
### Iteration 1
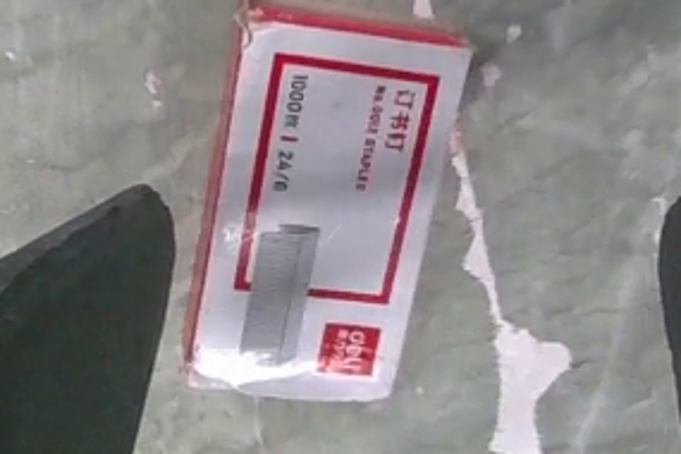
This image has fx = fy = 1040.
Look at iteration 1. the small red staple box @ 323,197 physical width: 3.7cm

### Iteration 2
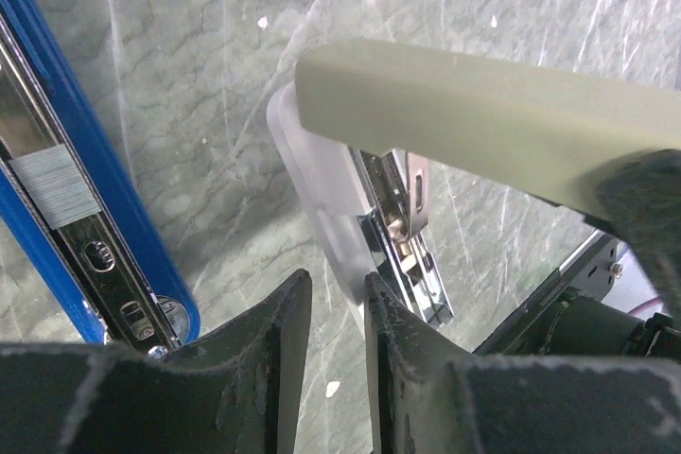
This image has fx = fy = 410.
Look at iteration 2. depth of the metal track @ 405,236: 14.0cm
